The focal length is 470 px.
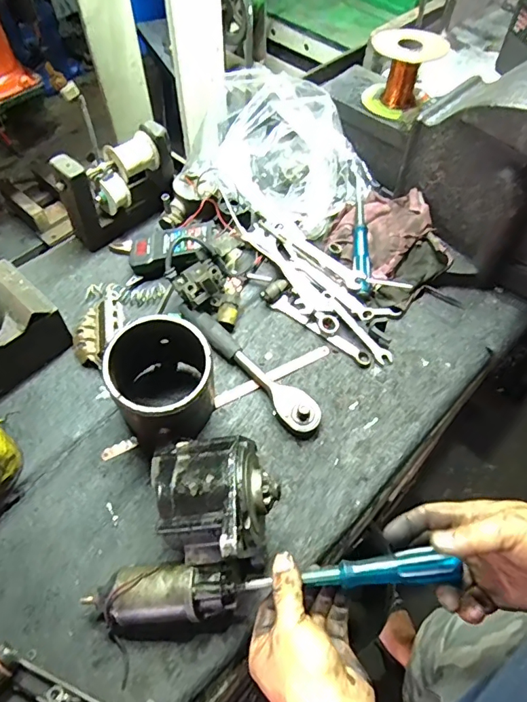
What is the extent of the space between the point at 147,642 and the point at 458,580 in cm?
29.3

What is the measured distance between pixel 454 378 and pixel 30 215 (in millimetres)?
801

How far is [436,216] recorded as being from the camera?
67.0 centimetres

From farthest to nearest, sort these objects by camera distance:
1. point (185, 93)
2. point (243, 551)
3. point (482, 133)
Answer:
1. point (185, 93)
2. point (482, 133)
3. point (243, 551)

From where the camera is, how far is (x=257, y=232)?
28.14 inches

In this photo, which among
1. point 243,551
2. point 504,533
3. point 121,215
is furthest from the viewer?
point 121,215

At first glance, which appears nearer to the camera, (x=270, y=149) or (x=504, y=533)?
(x=504, y=533)

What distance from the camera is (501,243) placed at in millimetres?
617

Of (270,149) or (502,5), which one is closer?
(270,149)

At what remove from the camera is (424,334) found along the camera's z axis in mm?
643

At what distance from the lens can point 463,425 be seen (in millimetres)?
1363

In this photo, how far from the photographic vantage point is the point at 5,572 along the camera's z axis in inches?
18.97

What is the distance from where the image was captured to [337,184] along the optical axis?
708 millimetres

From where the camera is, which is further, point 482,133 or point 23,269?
point 23,269

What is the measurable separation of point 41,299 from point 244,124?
42.4cm

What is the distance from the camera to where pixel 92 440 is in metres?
0.56

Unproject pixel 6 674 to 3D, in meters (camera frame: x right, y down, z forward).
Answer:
(-0.225, 0.283, 0.414)

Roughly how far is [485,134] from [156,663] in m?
0.65

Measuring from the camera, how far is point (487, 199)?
0.59 m

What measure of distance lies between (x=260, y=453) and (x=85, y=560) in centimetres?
21.6

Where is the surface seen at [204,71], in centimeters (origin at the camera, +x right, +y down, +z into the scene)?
(-10.9, -51.0, 86.4)

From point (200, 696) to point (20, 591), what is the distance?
0.673ft

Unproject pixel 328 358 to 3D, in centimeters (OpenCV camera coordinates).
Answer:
(8.6, 1.0, 62.5)
